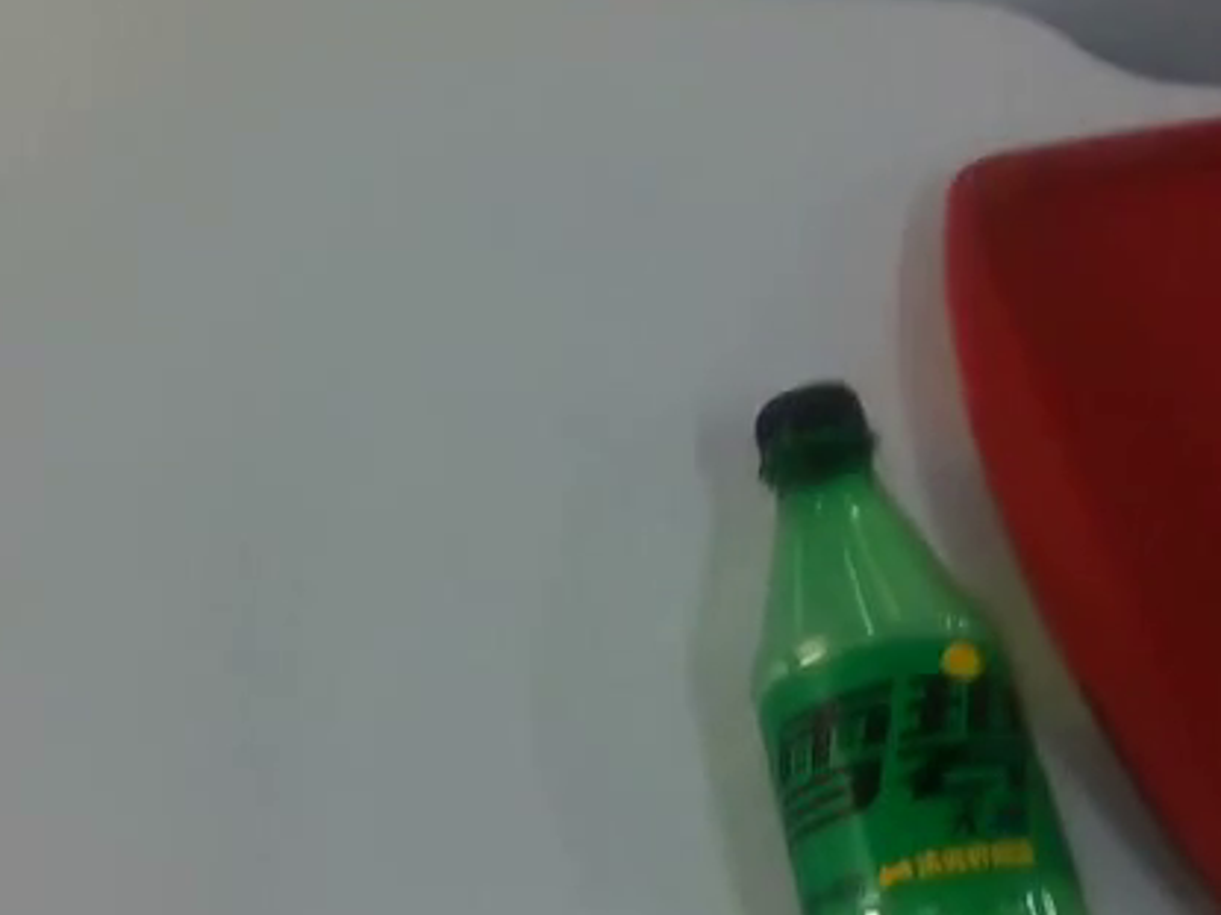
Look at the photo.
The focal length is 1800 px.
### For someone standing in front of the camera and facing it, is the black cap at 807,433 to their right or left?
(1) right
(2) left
(2) left

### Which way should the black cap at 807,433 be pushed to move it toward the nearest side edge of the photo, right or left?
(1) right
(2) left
(1) right

